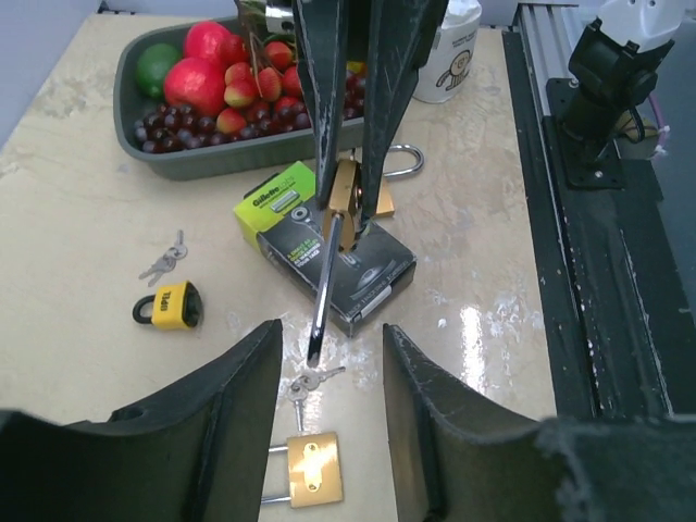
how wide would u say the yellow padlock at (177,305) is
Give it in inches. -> approximately 1.8 in
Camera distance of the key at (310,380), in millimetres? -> approximately 416 mm
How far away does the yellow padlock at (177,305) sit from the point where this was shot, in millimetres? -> approximately 426 mm
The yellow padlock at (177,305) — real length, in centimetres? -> approximately 7.3 cm
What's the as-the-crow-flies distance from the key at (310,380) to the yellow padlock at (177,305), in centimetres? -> approximately 15.4 cm
